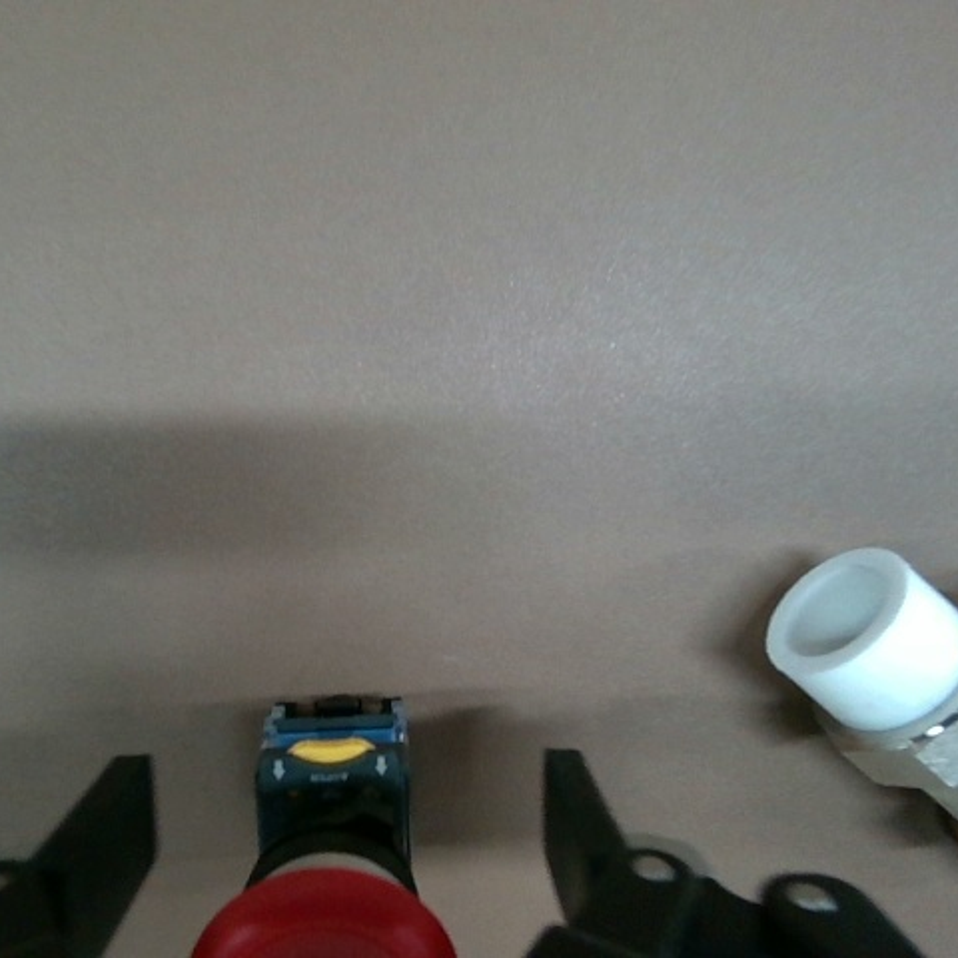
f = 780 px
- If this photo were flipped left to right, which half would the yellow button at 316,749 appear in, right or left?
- Right.
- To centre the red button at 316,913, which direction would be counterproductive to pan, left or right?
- Right.
